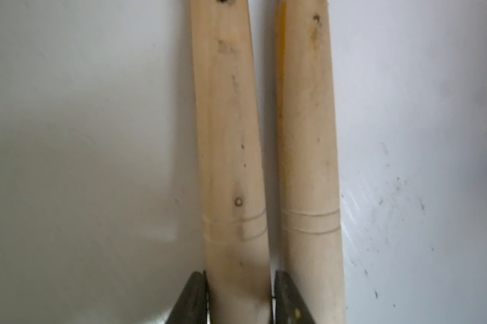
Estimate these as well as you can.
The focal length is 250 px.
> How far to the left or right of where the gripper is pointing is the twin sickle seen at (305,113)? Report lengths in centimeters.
right: 2.3
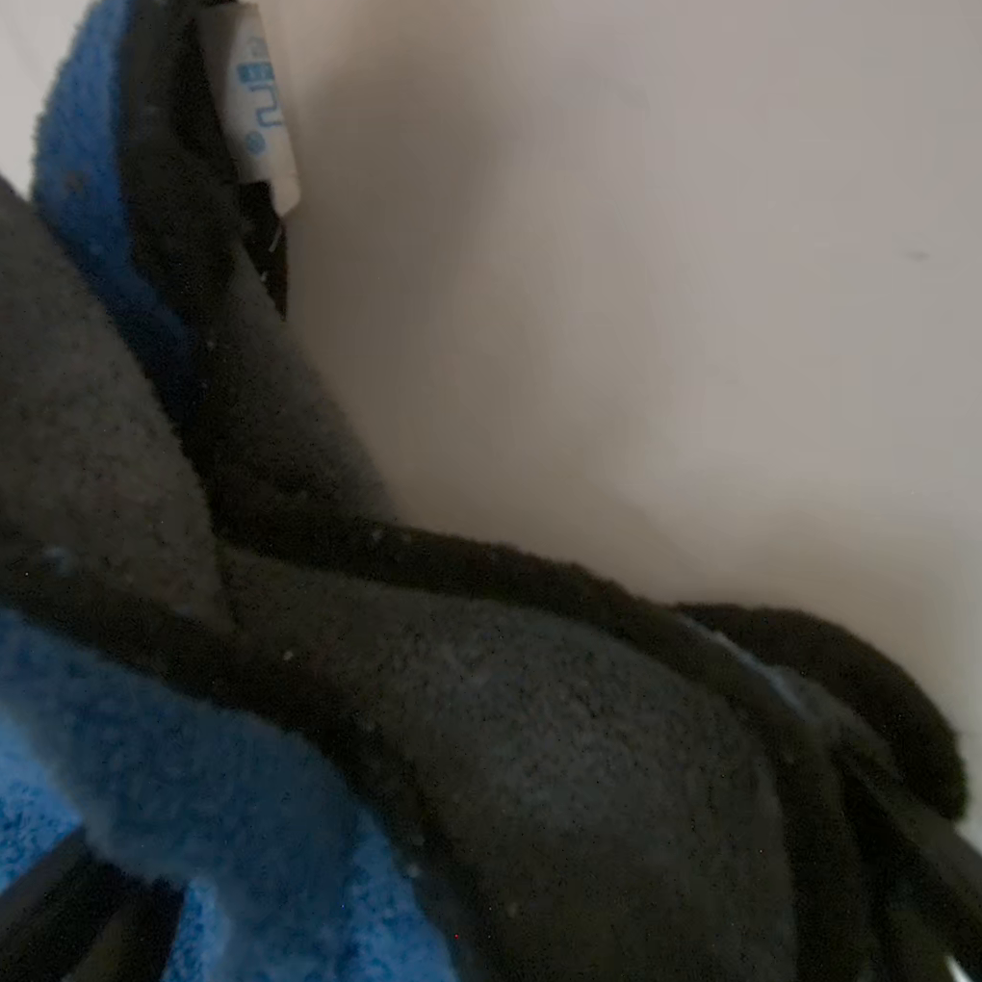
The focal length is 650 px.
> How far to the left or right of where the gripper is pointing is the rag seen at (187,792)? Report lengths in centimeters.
left: 2.9
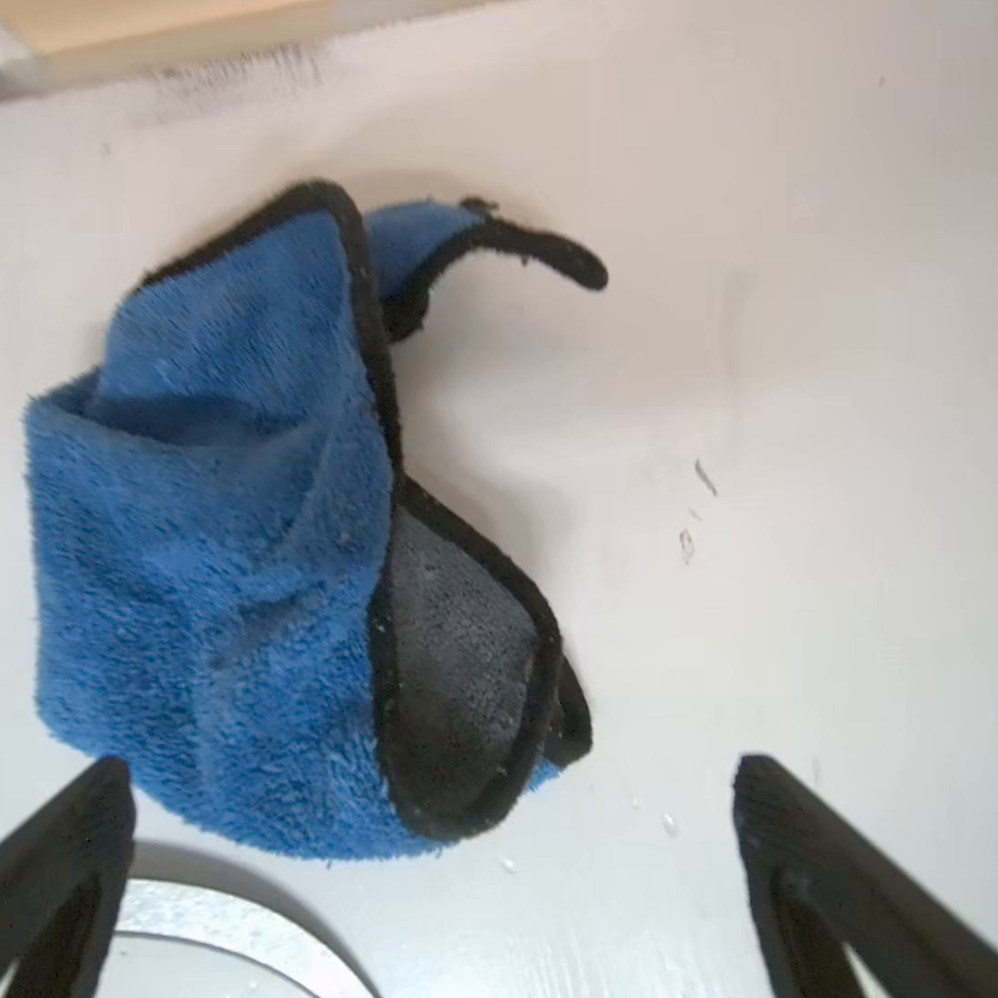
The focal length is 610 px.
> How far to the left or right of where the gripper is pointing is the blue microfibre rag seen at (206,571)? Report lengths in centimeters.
left: 6.0
